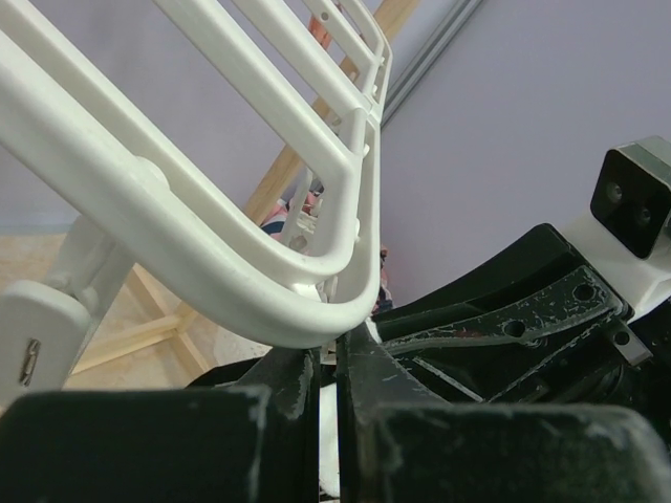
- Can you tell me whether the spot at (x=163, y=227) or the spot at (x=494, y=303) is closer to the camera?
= spot at (x=163, y=227)
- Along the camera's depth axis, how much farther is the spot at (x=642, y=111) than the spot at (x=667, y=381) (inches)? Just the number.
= 16.2
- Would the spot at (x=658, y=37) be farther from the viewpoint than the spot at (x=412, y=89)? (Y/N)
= N.
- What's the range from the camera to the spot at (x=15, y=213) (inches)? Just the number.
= 22.5
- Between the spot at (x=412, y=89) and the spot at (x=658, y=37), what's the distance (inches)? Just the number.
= 15.2
